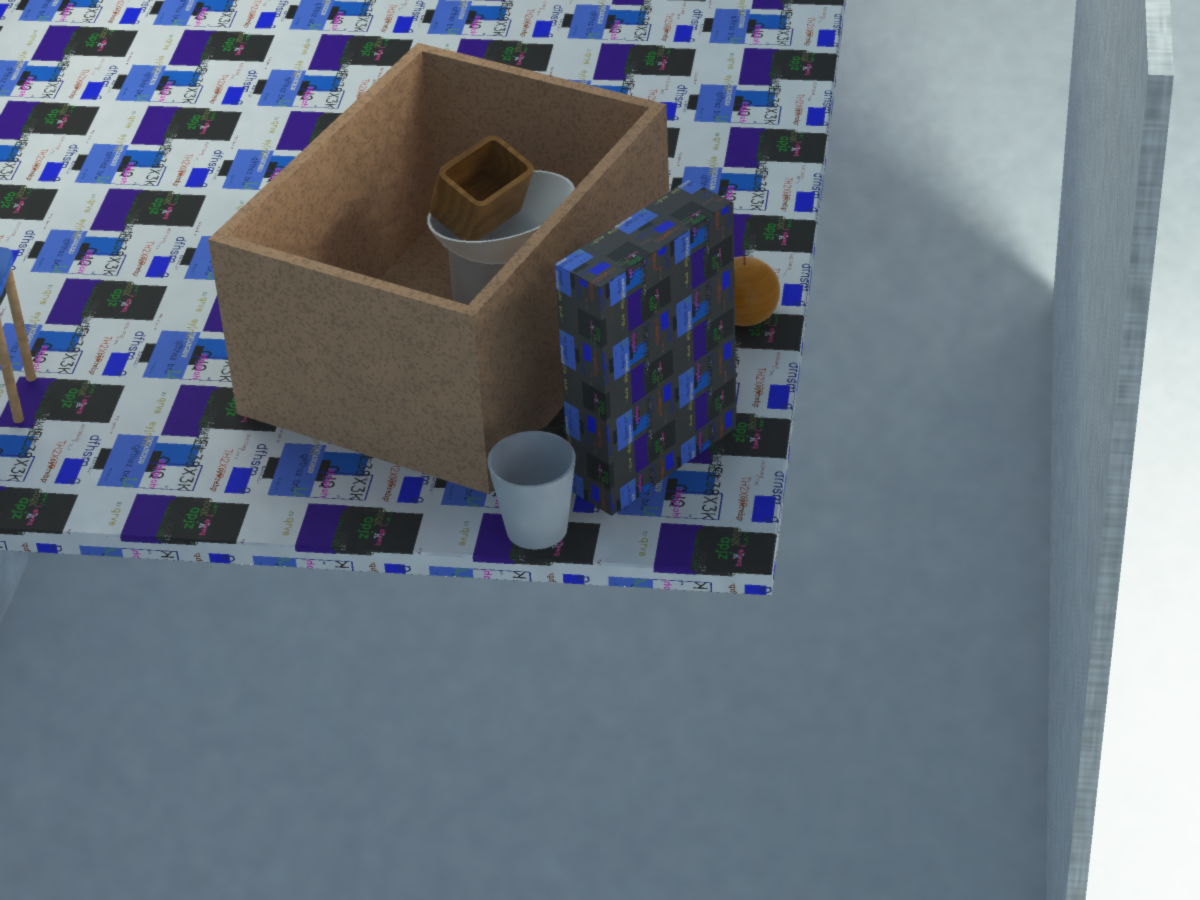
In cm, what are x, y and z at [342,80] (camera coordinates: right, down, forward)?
(-31.1, -44.7, 328.4)

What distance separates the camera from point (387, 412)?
2.68 meters

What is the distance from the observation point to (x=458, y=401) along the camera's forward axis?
8.598ft

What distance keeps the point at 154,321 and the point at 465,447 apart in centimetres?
46.1

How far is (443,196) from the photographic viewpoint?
2777 millimetres

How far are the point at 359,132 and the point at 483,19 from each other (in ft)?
1.94

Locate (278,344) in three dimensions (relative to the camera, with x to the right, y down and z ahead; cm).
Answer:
(-32.0, -10.5, 269.9)

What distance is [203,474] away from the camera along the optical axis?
2723 mm

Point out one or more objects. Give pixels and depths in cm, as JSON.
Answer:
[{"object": "cup", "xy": [533, 486], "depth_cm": 255.0}]

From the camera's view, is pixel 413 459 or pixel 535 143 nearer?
pixel 413 459

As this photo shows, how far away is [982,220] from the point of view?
4.37 meters

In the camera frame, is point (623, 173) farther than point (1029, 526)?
No

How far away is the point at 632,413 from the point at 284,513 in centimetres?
36.3

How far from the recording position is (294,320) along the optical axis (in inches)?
104.94

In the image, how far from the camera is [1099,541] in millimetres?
2518

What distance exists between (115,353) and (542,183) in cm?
48.9

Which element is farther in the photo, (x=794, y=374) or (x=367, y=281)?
(x=794, y=374)

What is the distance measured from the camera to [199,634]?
3703mm
